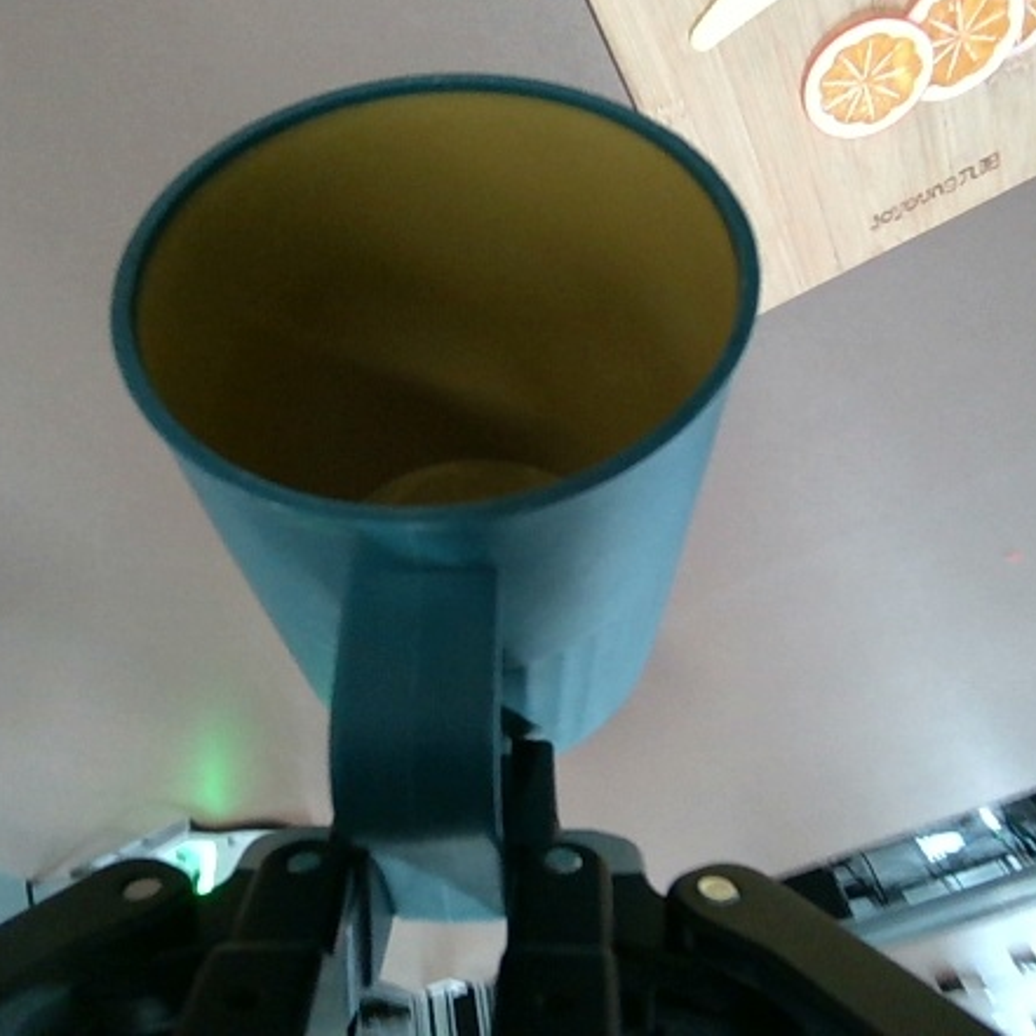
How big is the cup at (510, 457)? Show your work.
Actual size ≈ 10.4 cm
Edge pixels: (335, 92), (626, 697)
Size in pixels = √((626 − 335)² + (697 − 92)²) = 671 px
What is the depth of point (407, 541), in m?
0.094
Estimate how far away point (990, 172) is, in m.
0.476
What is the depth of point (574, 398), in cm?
16.7
